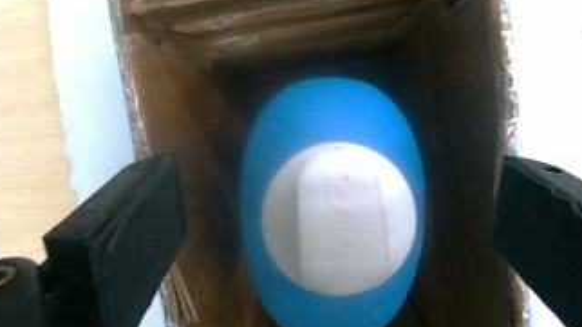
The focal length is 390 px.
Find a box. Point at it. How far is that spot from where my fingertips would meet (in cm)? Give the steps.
Where the fingertips would meet: at (331, 173), depth ≈ 11.4 cm
Box: at (253, 8), depth ≈ 12.4 cm
Forward = object depth - fingertip depth = 12.4 - 11.4 = 1.0 cm
Right of the fingertips ≈ -2.4 cm
Down from the fingertips ≈ -5.1 cm
Total distance = √(forward² + right² + down²) = √(1.0² + (-2.4)² + (-5.1)²) = 5.7 cm
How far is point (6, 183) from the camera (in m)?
0.302
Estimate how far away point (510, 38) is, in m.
0.102
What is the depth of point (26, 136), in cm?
29.8
